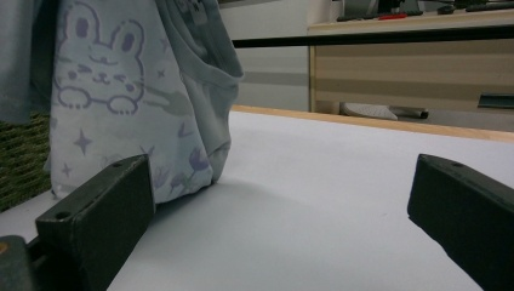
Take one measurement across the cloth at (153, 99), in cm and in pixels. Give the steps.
Actual size: about 16.6 cm
Opposite edges: (53, 96), (232, 103)
Size in pixels = sqrt((232 - 53)^2 + (103 - 96)^2) = 179 px
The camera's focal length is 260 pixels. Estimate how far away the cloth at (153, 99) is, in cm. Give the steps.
Depth = focal length * actual size / size in pixels = 260 * 16.6 / 179 = 24.1 cm
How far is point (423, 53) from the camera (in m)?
1.243
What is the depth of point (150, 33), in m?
0.217
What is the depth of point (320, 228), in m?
0.246
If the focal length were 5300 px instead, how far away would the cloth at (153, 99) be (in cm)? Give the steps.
Depth = focal length * actual size / size in pixels = 5300 * 16.6 / 179 = 491.5 cm
